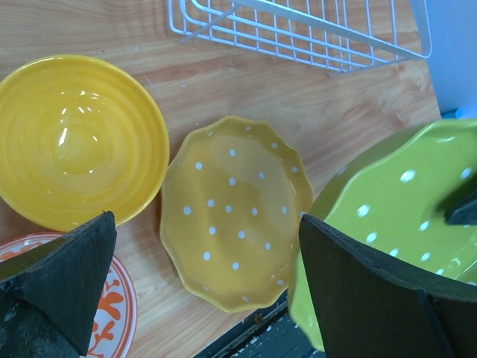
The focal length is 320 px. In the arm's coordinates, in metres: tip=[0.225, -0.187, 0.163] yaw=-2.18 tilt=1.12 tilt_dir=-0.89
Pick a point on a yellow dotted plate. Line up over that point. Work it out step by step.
Yellow dotted plate: at (238, 194)
Spot straight below the gripper: (118, 225)
Gap right in the picture ≈ 0.121 m
Gap up in the picture ≈ 0.034 m
Picture right, in the arm's axes = (cos(yaw), sin(yaw)) = (cos(-2.18), sin(-2.18)) = (-0.572, -0.820)
Picture up, in the arm's axes = (-sin(yaw), cos(yaw)) = (0.820, -0.572)
Move = gap right × picture right + gap up × picture up = 0.121 × (-0.572, -0.820) + 0.034 × (0.820, -0.572) = (-0.041, -0.119) m
Goal = tip + move = (0.225, -0.187) + (-0.041, -0.119) = (0.184, -0.306) m
Length of the move = √((-0.041)² + (-0.119)²) = 0.126 m
Lined up already (within 0.02 m)? 0.126 ≥ 0.02, so no
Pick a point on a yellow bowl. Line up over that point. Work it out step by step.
Yellow bowl: at (73, 138)
Spot straight below the gripper: (118, 225)
Gap right in the picture ≈ -0.045 m
Gap up in the picture ≈ 0.065 m
Picture right, in the arm's axes = (cos(yaw), sin(yaw)) = (cos(-2.18), sin(-2.18)) = (-0.572, -0.820)
Picture up, in the arm's axes = (-sin(yaw), cos(yaw)) = (0.820, -0.572)
Move = gap right × picture right + gap up × picture up = -0.045 × (-0.572, -0.820) + 0.065 × (0.820, -0.572) = (0.079, 0.000) m
Goal = tip + move = (0.225, -0.187) + (0.079, 0.000) = (0.304, -0.187) m
Length of the move = √(0.079² + 0.000²) = 0.079 m
Lined up already (within 0.02 m)? 0.079 ≥ 0.02, so no
